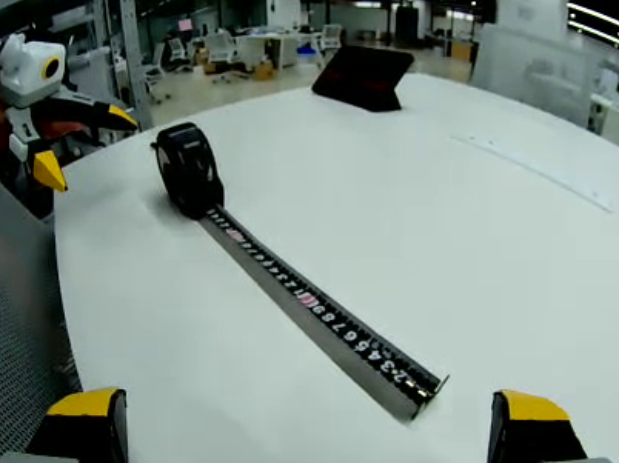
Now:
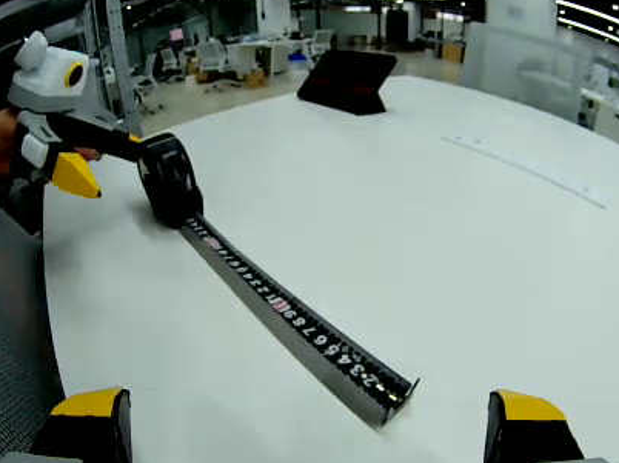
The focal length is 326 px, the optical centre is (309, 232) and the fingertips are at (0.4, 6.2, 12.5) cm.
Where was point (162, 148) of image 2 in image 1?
[184, 138]
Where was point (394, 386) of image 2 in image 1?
[424, 382]
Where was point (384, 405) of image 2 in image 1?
[415, 400]
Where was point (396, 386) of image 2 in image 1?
[426, 382]
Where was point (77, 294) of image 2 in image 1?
[92, 283]
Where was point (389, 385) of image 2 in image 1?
[418, 381]
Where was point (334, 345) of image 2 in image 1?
[364, 341]
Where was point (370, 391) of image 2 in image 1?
[400, 387]
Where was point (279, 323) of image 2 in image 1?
[307, 318]
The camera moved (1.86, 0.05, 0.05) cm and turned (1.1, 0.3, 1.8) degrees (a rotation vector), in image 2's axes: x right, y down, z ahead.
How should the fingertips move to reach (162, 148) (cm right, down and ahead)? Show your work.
Match in image 1: (184, 138)
Lens distortion: too large to triangulate
Depth by eye: about 28.7 cm
Right of the camera: about -14.3 cm
Down from the camera: about -8.2 cm
Offset = (right, down, depth) - fingertips = (-14.3, -8.2, 28.7) - (0.4, 6.2, 12.5) = (-14.7, -14.4, 16.2) cm
Between the fingers? no
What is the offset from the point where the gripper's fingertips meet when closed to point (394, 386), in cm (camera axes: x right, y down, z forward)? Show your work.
Match in image 1: (424, 382)
Lens distortion: too large to triangulate
Depth by eye: about 15.5 cm
Right of the camera: about 4.5 cm
Down from the camera: about 8.2 cm
Offset = (right, down, depth) - fingertips = (4.5, 8.2, 15.5) - (0.4, 6.2, 12.5) = (4.1, 2.0, 3.0) cm
Between the fingers? no
